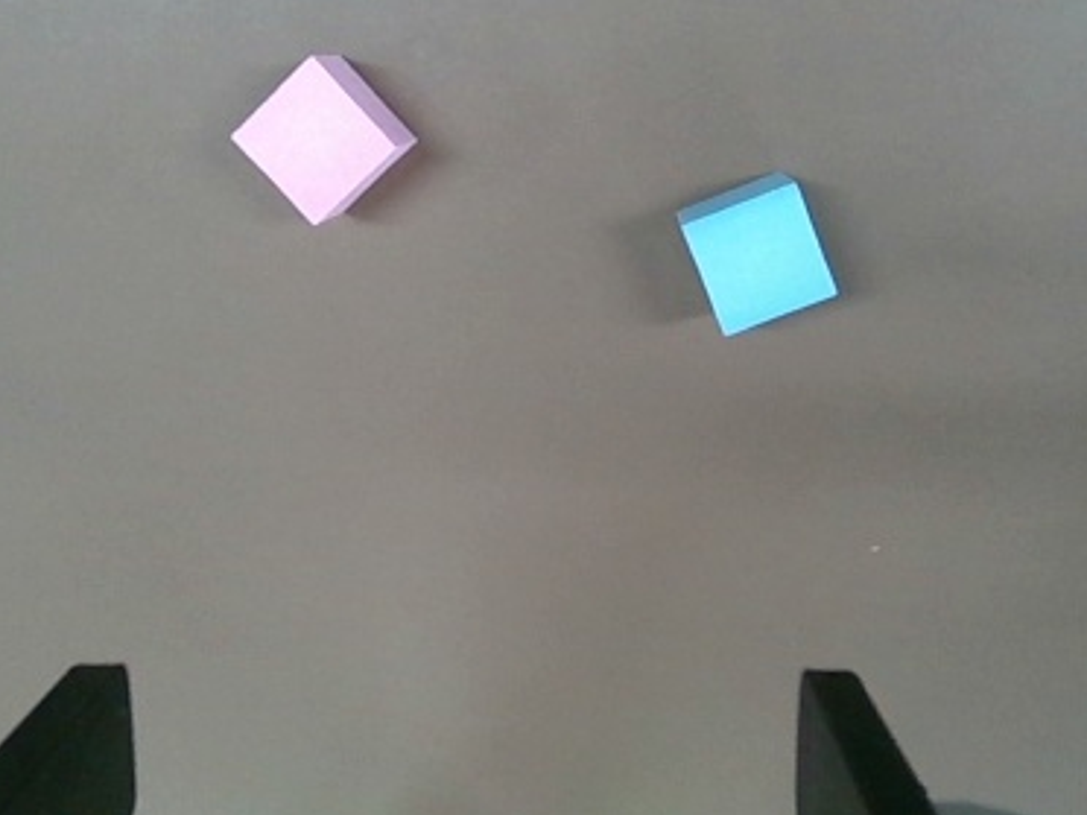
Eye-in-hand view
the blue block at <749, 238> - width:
2.3 inches
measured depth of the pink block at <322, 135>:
22.2 inches
